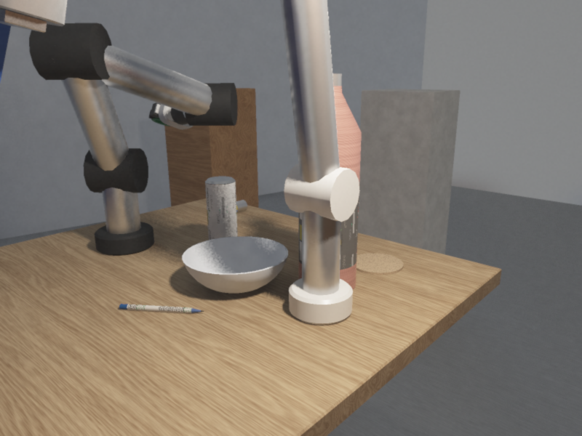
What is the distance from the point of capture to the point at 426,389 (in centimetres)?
189.3

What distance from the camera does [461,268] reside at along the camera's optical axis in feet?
2.59

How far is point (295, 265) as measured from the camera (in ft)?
2.64

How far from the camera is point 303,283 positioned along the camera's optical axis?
633 mm

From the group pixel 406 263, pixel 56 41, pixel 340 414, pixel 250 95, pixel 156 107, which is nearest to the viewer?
pixel 340 414

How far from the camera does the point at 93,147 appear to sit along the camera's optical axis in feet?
2.59

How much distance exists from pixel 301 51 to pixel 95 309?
44.2 cm

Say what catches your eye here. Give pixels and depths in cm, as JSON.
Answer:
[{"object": "can", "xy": [221, 207], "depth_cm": 83.1}, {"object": "bowl", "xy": [235, 261], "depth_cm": 78.7}, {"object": "coaster", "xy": [378, 264], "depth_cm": 79.8}, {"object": "pen", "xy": [158, 308], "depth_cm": 64.7}]

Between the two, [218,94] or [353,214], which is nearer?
[353,214]

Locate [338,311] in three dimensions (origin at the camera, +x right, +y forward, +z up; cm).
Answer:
(6.1, 61.0, -12.0)

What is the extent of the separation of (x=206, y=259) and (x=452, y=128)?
2.21m

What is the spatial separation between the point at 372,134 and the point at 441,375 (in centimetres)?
134.9

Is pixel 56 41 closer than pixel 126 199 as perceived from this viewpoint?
Yes

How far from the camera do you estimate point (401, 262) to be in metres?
0.80

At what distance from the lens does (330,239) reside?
0.60m

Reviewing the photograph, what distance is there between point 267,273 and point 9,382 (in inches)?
12.88

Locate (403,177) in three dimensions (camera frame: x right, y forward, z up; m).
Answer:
(0.621, 2.623, 0.223)

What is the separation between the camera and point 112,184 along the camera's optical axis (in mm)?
830
